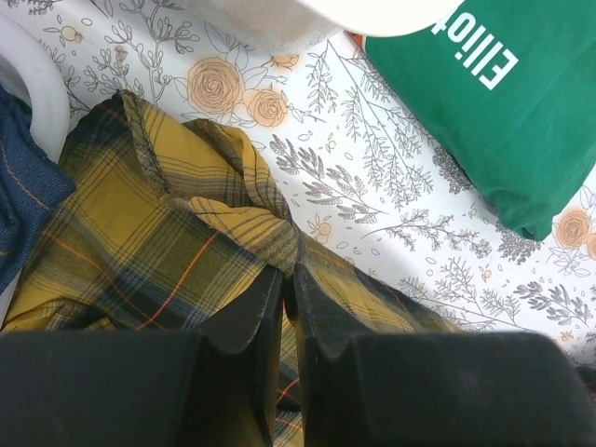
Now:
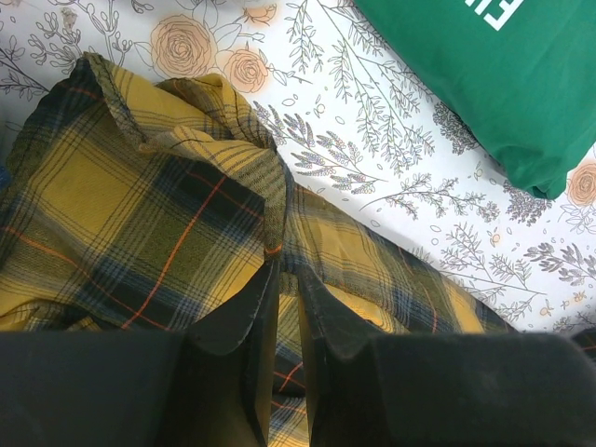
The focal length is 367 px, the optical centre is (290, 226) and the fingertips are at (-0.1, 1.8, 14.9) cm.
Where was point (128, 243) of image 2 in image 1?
[148, 256]
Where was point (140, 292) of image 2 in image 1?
[155, 301]
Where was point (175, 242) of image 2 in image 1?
[191, 258]
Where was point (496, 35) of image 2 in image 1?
[489, 94]
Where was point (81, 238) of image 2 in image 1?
[107, 248]
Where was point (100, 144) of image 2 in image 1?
[132, 168]
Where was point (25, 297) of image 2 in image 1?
[53, 295]
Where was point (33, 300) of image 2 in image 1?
[60, 298]
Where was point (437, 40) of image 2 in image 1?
[438, 93]
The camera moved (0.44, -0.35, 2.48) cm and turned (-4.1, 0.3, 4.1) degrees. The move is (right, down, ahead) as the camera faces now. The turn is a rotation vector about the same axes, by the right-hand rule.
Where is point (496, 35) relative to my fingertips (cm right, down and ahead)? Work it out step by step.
In image 1: (489, 94)
Lens distortion: small
Without the rotation = (489, 94) rotated by (4.1, -0.3, -4.1) degrees = (481, 50)
Parallax in x = 481 - 496 = -15 px
Pixels from centre = 481 - 290 = 191 px
Depth = (focal length * move right - pixels from centre * move ahead) / parallax = (367 * 0.44 - 191 * 2.48) / (-15) = (161.48 - 473.68) / (-15) = -312.2 / (-15) = 20.8 cm
Right of the camera ≈ 11.8 cm
Down from the camera ≈ -11.0 cm
From the fingertips = (right, down, depth) - fingertips = (11.8, -11.0, 20.8) - (-0.1, 1.8, 14.9) = (11.9, -12.8, 5.9) cm
Would the fingertips close on that exact spot? no
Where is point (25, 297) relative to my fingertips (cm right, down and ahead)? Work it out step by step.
In image 1: (53, 295)
Lens distortion: small
Without the rotation = (53, 295) rotated by (4.1, -0.3, -4.1) degrees = (58, 285)
Parallax in x = 58 - 25 = 33 px
Pixels from centre = 58 - 290 = -232 px
Depth = (focal length * move right - pixels from centre * move ahead) / parallax = (367 * 0.44 - (-232) * 2.48) / 33 = (161.48 - (-575.36)) / 33 = 736.84 / 33 = 22.3 cm
Right of the camera ≈ -16.4 cm
Down from the camera ≈ 4.4 cm
From the fingertips = (right, down, depth) - fingertips = (-16.4, 4.4, 22.3) - (-0.1, 1.8, 14.9) = (-16.3, 2.6, 7.4) cm
Would the fingertips close on that exact spot? no
